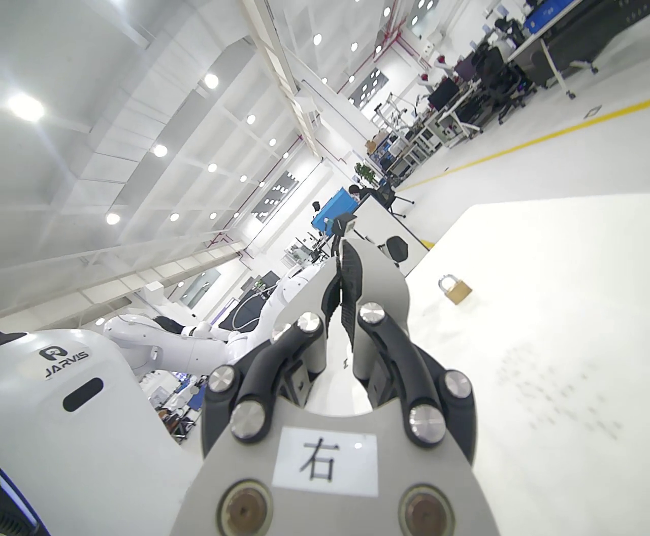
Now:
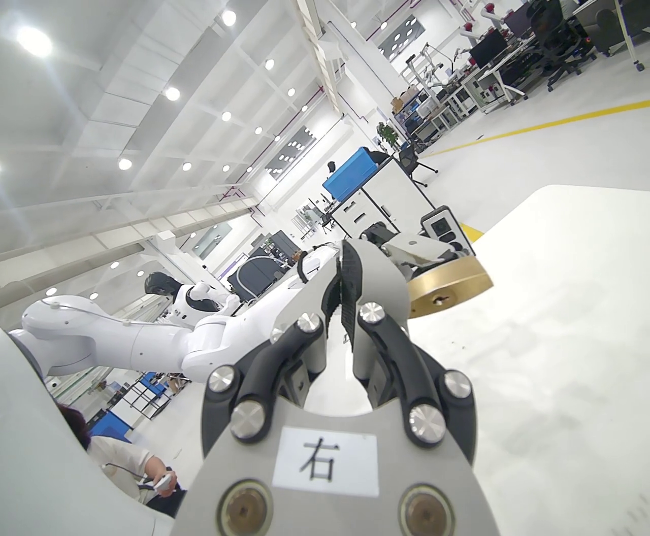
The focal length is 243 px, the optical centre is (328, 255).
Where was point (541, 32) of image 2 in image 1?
[485, 76]
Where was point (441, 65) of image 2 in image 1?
[405, 110]
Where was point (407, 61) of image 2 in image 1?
[375, 109]
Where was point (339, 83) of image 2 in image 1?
[316, 131]
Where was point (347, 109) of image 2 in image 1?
[325, 153]
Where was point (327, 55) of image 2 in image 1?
[304, 109]
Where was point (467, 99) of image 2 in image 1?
[432, 137]
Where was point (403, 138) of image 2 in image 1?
[380, 175]
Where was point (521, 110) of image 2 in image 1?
[479, 143]
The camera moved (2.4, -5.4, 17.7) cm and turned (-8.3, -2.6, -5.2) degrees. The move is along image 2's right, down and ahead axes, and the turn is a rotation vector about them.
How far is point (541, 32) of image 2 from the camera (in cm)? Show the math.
Same point in image 1: (485, 76)
Lens distortion: too large to triangulate
Depth by eye: about 286.7 cm
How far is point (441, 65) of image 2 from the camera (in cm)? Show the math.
Same point in image 1: (405, 110)
Lens distortion: too large to triangulate
Depth by eye: about 541.3 cm
